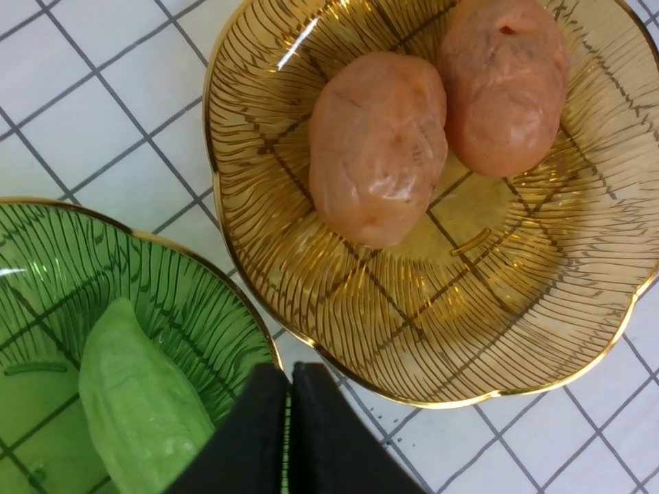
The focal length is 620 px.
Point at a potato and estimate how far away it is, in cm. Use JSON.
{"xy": [376, 134], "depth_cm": 27.2}
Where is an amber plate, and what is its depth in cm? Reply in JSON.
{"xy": [474, 314], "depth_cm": 33.9}
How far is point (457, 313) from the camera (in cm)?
33.7
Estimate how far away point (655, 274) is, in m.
0.321
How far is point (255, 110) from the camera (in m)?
0.321
